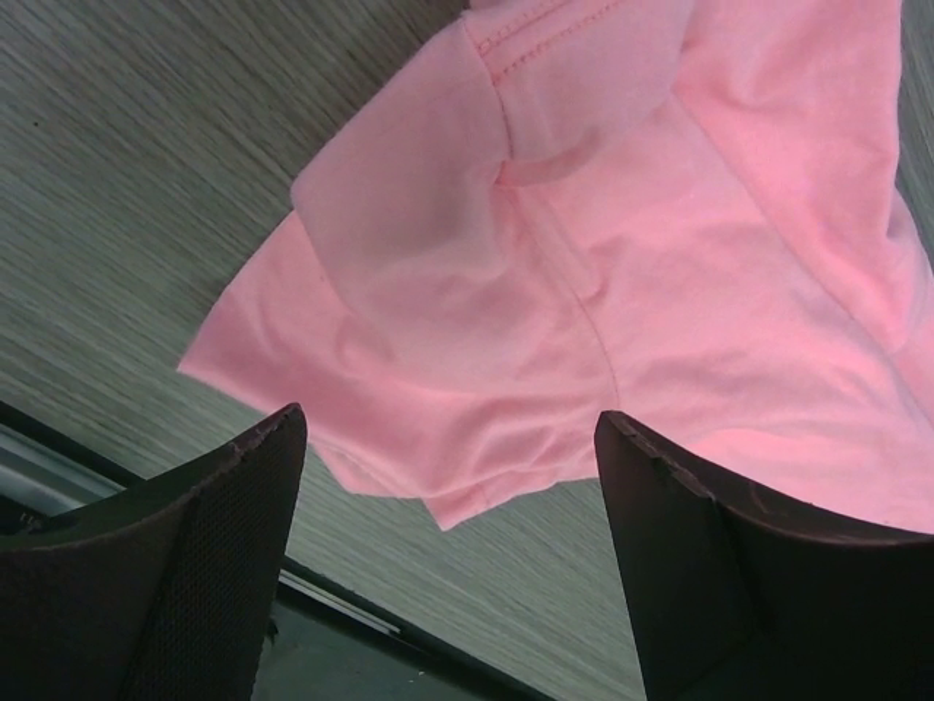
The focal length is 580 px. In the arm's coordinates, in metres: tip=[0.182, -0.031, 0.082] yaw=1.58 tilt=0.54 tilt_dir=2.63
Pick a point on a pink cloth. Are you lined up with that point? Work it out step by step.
Pink cloth: pixel (628, 205)
Going straight down, the gripper lands at: (413, 349)
Error right in the image ≈ 0.079 m
Error up in the image ≈ 0.043 m
Image right, in the arm's axes = (cos(yaw), sin(yaw)) = (cos(1.58), sin(1.58)) = (-0.009, 1.000)
Image up, in the arm's axes = (-sin(yaw), cos(yaw)) = (-1.000, -0.009)
Move = error right · image right + error up · image up = 0.079 · (-0.009, 1.000) + 0.043 · (-1.000, -0.009) = (-0.044, 0.079) m
New position = tip + move = (0.182, -0.031) + (-0.044, 0.079) = (0.138, 0.048) m
Length of the move = √((-0.044)² + 0.079²) = 0.090 m
Lined up (within 0.02 m)? 0.090 ≥ 0.02, so no
